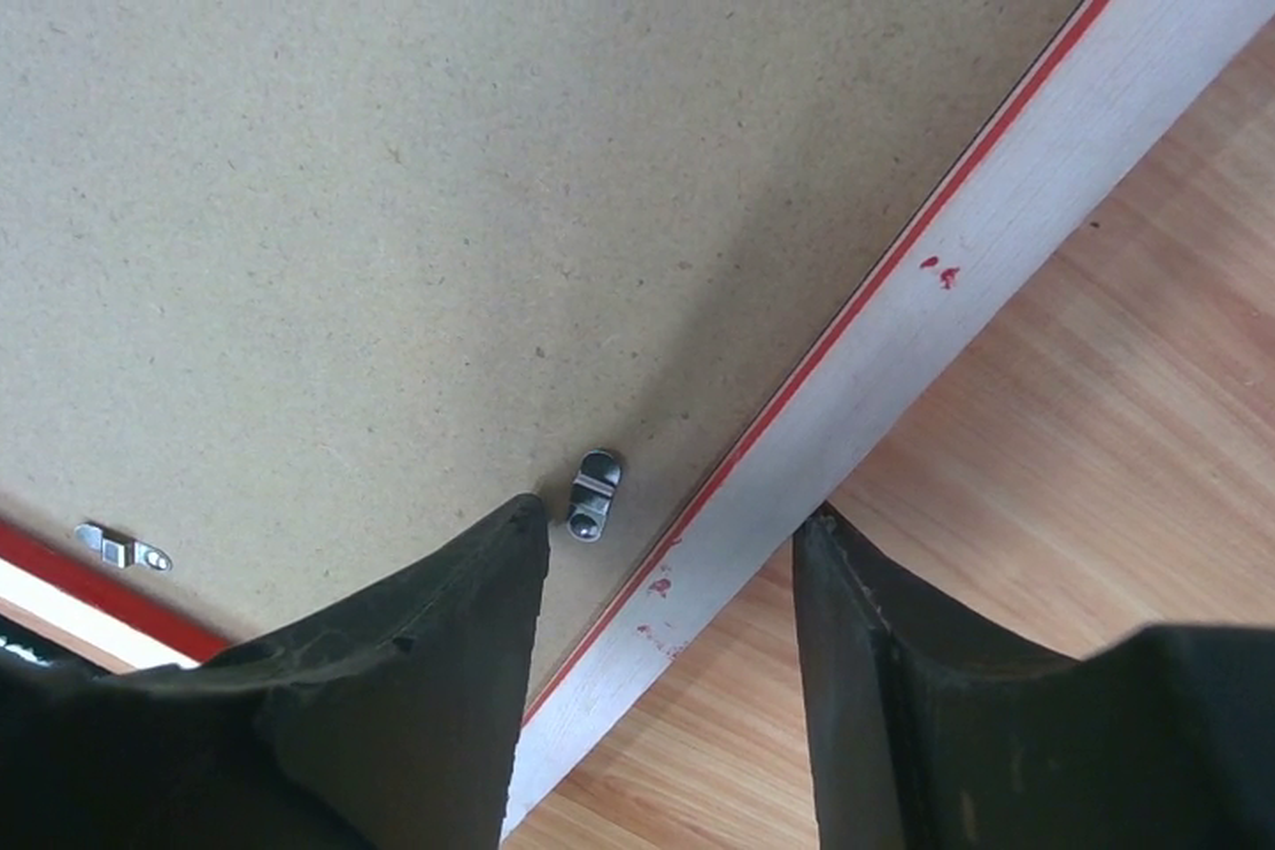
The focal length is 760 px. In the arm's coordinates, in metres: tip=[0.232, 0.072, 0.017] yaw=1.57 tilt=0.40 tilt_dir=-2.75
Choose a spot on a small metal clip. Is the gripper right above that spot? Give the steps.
Small metal clip: pixel (594, 493)
Spot straight below the gripper: (659, 512)
Gap right in the picture ~ -0.012 m
Gap up in the picture ~ 0.006 m
Picture right, in the arm's axes = (cos(yaw), sin(yaw)) = (cos(1.57), sin(1.57)) = (0.001, 1.000)
Picture up, in the arm's axes = (-sin(yaw), cos(yaw)) = (-1.000, 0.001)
Move = gap right * picture right + gap up * picture up = -0.012 * (0.001, 1.000) + 0.006 * (-1.000, 0.001) = (-0.006, -0.012) m
Target = tip + move = (0.232, 0.072) + (-0.006, -0.012) = (0.226, 0.060) m
Distance to move = sqrt((-0.006)**2 + (-0.012)**2) = 0.013 m
Lined up (within 0.02 m)? 0.013 < 0.02, so yes
